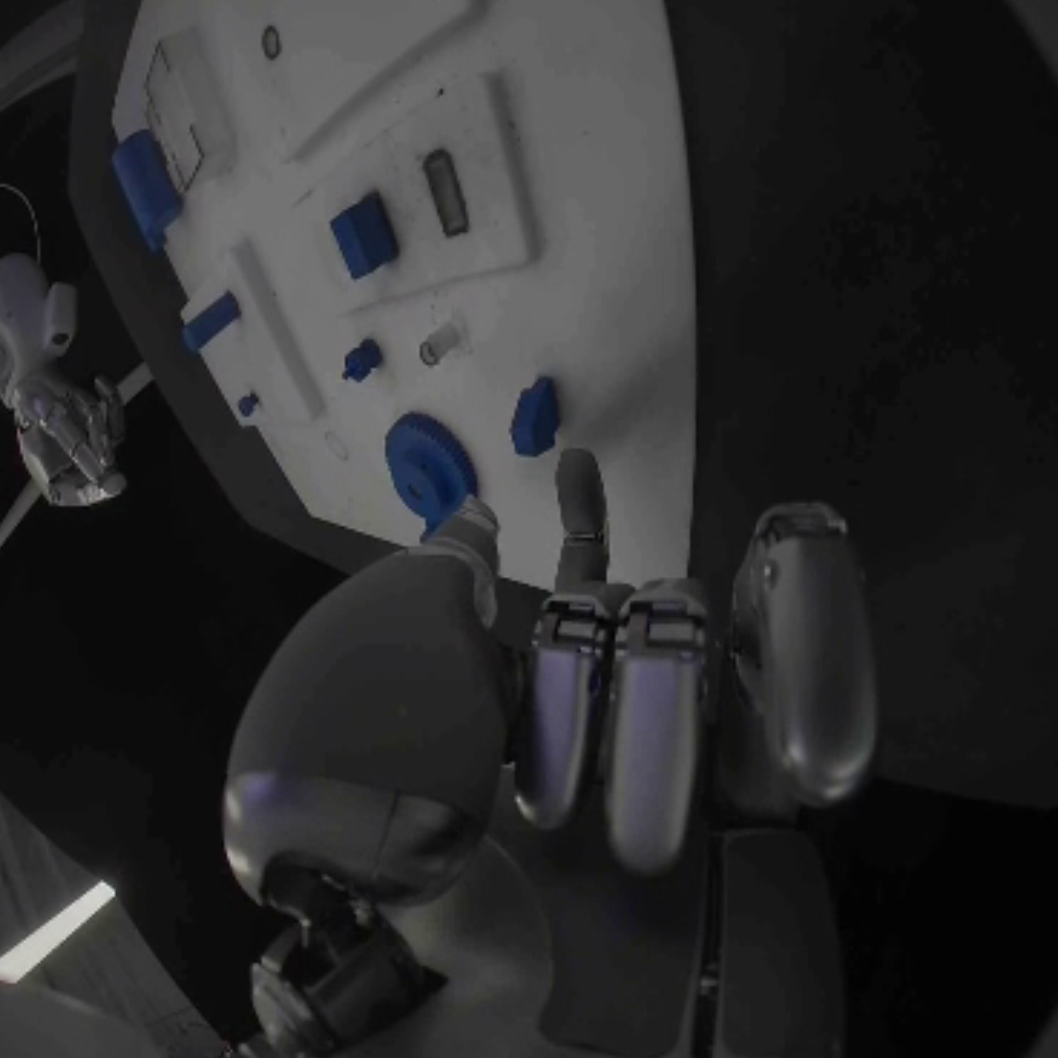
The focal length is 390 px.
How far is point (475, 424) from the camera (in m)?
0.19
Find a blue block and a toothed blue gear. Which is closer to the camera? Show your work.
Blue block: pixel (366, 240), depth ≈ 12.1 cm
Toothed blue gear: pixel (432, 472), depth ≈ 20.2 cm
Depths: 12.1 < 20.2
Closer to the camera: blue block
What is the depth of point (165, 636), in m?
0.85
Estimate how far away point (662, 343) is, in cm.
11.5
